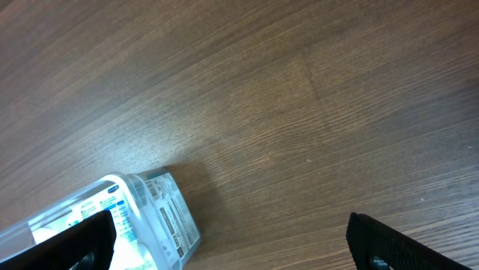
axial distance tip to the container @ (157,242) - 9.6 centimetres
the container @ (157,242) offset from gripper (L/R) - Left 7.7 centimetres
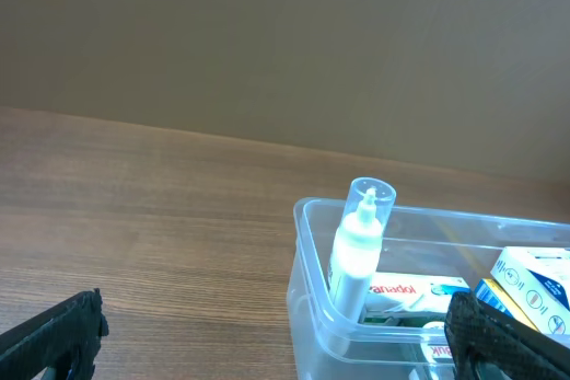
axial distance tip to the container @ (440,242) - 20.6 centimetres
the container @ (440,242) offset from gripper (L/R) - Right 15.5 centimetres
